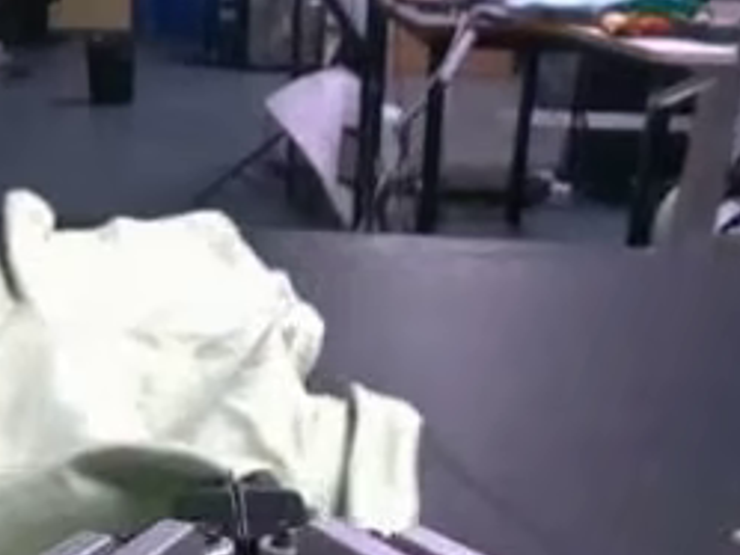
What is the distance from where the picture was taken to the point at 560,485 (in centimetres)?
34.2

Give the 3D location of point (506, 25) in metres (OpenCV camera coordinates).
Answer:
(0.246, -0.477, 1.919)

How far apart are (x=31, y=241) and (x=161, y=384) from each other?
0.160 meters

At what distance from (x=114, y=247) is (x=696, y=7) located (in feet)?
4.782

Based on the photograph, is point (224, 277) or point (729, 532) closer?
point (729, 532)

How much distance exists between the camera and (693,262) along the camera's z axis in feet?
1.870

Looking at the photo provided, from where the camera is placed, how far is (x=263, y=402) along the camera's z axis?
336 mm

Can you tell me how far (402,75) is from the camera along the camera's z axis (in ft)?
14.714

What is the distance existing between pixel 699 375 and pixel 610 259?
0.465ft

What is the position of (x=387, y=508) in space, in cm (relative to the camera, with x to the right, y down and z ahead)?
(0.4, 7.0, 30.2)

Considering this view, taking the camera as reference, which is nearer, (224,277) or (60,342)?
(60,342)

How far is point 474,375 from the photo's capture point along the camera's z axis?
414 mm

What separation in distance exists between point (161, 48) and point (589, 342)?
6.858 metres

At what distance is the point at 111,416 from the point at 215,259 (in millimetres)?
181

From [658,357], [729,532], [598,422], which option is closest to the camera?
[729,532]

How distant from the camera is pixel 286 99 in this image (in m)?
3.174

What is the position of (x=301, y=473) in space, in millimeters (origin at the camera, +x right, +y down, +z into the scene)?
(-23, 62, 312)

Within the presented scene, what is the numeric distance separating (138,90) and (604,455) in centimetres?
534.4

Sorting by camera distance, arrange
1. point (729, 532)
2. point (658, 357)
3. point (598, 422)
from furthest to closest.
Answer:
point (658, 357) → point (598, 422) → point (729, 532)

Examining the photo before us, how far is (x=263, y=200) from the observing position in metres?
3.473

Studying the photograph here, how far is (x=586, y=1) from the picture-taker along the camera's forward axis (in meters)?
1.803

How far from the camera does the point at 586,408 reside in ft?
1.304

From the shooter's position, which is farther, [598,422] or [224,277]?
[224,277]
